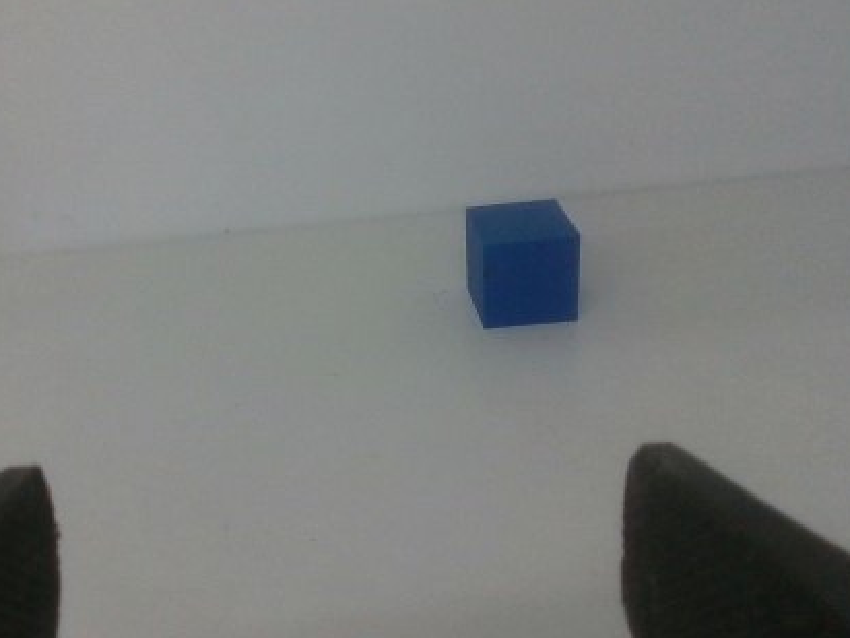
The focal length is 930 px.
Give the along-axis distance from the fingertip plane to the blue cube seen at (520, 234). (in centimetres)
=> Around 35.6 cm forward.
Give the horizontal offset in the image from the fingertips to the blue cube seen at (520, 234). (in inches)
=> It's 4.0 in to the right.
